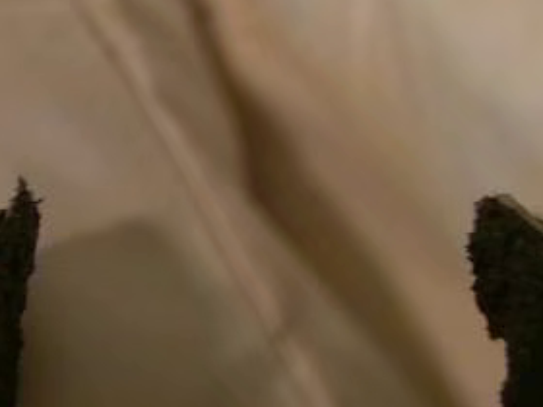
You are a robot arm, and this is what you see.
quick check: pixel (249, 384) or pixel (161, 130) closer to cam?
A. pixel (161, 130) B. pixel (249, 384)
B

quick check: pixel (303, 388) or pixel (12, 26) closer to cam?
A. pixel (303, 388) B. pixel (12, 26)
A

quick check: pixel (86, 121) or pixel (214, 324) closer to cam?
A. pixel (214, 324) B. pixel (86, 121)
A

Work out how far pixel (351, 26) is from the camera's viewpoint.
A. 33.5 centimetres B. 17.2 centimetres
B

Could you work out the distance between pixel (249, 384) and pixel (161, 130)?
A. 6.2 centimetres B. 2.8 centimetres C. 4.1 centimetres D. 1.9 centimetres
A

